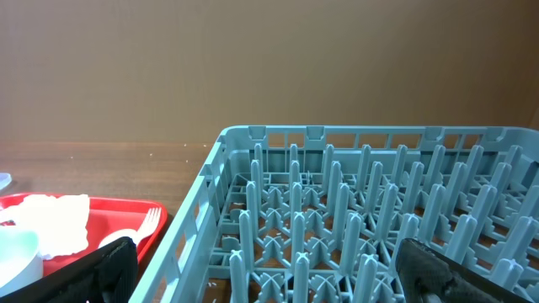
Input: Estimate the camera's range to the white napkin at pixel 51,215.
Output: 358mm
Input: Does the white napkin at pixel 51,215 appear on the left or right relative to the tool tip?
Output: left
